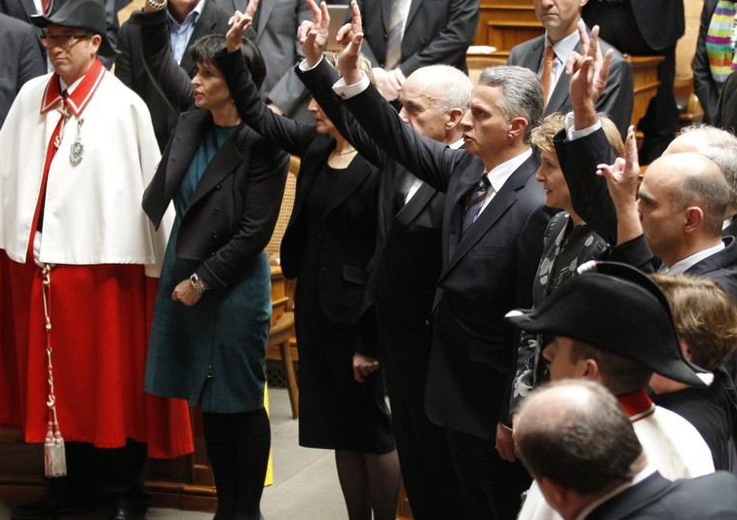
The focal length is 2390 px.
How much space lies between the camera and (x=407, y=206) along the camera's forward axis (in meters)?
7.13

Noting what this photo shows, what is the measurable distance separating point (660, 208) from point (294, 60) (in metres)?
6.03

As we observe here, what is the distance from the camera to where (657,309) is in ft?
13.2

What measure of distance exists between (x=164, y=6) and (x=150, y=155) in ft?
2.11

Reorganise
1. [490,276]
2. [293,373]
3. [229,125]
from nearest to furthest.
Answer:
[490,276], [229,125], [293,373]

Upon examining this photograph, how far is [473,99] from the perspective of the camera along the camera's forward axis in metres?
6.49

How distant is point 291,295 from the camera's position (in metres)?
11.2

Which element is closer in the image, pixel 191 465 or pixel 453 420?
pixel 453 420

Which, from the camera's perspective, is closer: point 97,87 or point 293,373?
point 97,87

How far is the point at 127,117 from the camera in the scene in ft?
27.5

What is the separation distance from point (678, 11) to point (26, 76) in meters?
3.41

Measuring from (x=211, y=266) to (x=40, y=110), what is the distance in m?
1.06

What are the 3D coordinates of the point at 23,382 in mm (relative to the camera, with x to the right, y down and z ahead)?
(-1244, 441, 8635)

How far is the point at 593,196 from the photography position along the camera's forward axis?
530 cm

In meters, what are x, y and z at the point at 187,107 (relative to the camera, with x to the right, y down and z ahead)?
(-0.64, -0.54, 8.42)

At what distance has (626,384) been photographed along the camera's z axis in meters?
4.00

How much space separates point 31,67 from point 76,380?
2.36 meters

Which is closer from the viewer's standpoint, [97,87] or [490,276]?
[490,276]

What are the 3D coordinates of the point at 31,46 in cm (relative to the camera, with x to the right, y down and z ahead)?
(-147, -93, 1040)

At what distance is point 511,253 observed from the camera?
6.35 m

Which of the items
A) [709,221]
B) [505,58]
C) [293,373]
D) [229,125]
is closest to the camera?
[709,221]

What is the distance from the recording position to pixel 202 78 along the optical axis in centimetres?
780

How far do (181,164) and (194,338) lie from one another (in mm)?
588
